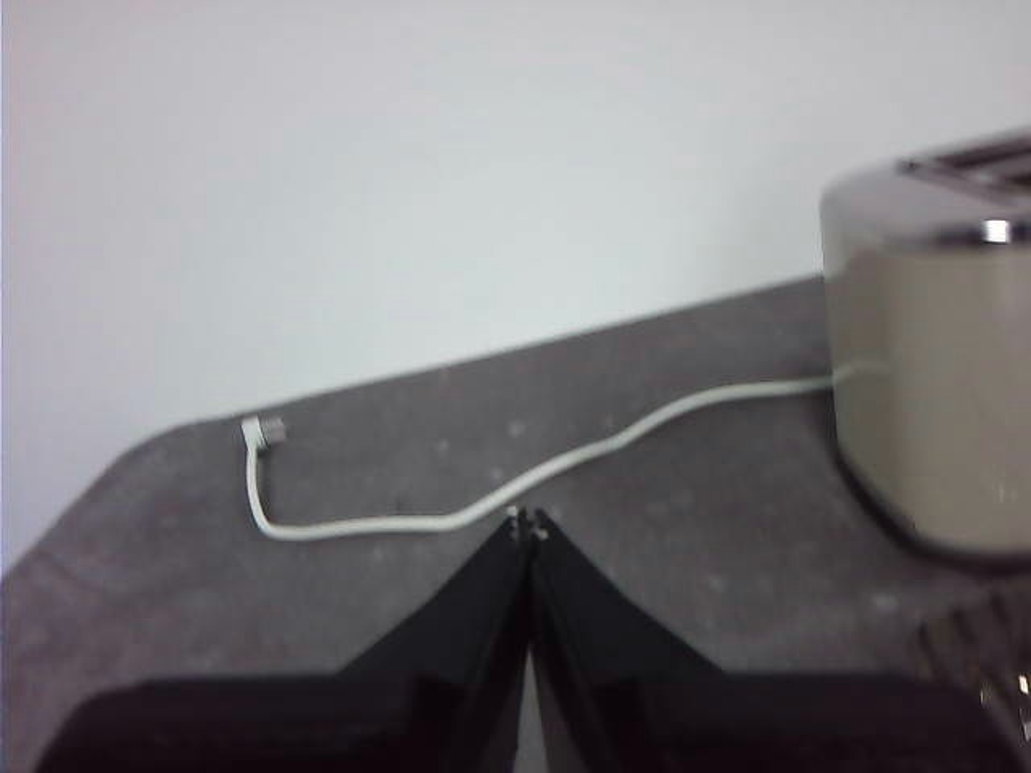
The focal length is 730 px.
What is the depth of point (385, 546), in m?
0.504
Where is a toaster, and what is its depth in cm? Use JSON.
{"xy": [935, 371], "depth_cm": 31.6}
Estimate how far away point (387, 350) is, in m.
0.787
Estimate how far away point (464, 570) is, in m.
0.105
